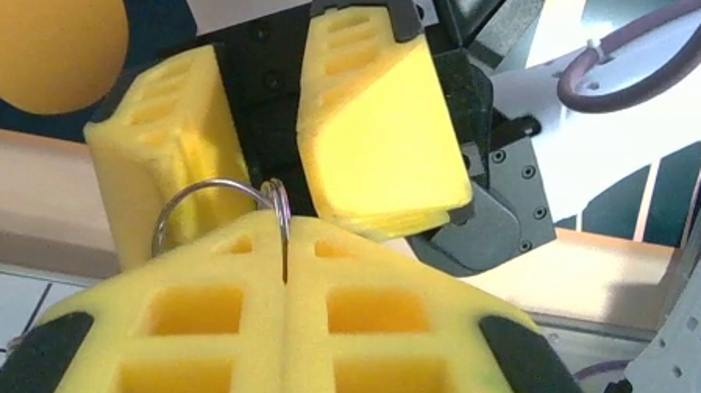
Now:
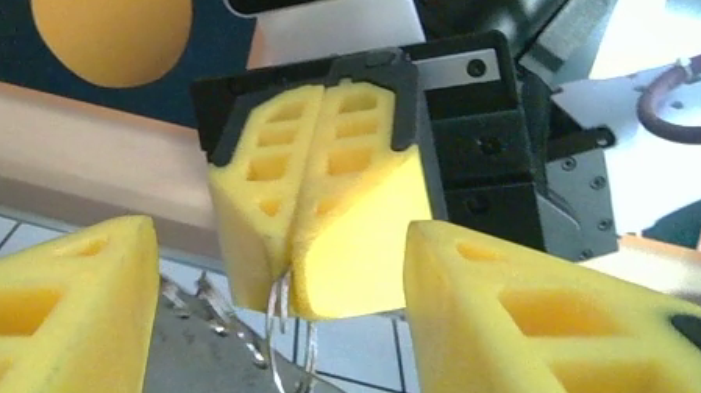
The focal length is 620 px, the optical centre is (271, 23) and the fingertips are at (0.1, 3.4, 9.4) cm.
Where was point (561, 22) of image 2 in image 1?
[501, 17]
